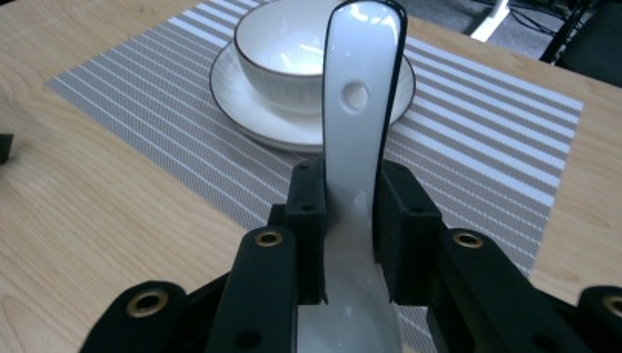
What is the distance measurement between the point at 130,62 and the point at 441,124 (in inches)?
12.73

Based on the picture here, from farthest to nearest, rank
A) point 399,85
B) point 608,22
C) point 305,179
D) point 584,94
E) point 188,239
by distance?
point 608,22, point 584,94, point 399,85, point 188,239, point 305,179

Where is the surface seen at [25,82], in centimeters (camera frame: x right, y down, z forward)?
(-28.3, -9.3, 33.1)

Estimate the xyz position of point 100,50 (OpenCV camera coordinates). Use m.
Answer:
(-0.230, -0.138, 0.364)

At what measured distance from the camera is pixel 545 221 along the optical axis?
0.809 feet

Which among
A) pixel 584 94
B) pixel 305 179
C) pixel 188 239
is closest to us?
pixel 305 179

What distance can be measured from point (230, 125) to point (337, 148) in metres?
0.226

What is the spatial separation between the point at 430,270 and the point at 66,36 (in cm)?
46.7

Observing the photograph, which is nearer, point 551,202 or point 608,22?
point 551,202

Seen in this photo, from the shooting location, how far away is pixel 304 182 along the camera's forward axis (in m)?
0.090

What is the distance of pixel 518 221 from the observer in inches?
9.69

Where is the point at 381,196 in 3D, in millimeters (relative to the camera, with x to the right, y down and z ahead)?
(19, 5, 92)

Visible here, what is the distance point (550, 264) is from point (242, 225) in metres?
0.216

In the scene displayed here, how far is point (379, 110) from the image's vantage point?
8.4 cm

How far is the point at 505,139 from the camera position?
296 mm

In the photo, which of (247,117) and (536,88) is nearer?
(247,117)

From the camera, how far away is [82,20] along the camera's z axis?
1.315 feet

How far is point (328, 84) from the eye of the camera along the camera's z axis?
0.085m

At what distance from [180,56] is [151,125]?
0.106m

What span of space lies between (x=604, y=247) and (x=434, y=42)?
26.6 centimetres

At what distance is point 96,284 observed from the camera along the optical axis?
214mm

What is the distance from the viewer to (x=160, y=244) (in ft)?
0.758

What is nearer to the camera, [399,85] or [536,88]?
[399,85]
